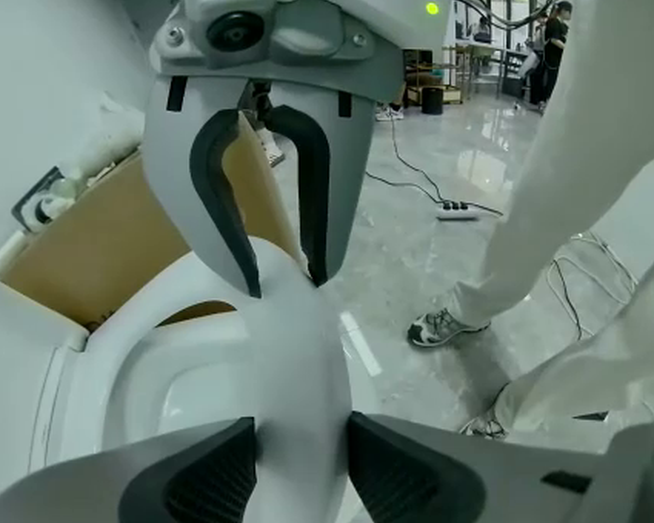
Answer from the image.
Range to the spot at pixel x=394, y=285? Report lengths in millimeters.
It's roughly 832 mm from the lens.
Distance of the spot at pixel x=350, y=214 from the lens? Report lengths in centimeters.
Maybe 11.4 cm.
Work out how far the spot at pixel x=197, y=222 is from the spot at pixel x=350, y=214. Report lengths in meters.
About 0.070 m.
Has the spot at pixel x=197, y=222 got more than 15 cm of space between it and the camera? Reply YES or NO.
NO.
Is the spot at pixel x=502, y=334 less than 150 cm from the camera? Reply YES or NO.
YES.
